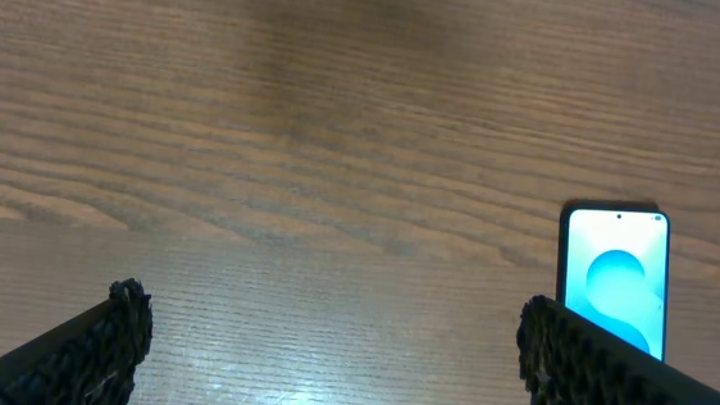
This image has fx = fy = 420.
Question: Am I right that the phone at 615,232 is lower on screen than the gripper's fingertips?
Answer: no

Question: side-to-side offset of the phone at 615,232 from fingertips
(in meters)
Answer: 0.190 meters to the right

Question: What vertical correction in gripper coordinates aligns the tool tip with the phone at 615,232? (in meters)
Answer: 0.085 meters down

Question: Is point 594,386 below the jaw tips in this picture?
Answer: yes

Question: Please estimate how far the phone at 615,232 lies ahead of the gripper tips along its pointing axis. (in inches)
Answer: 6.4 inches

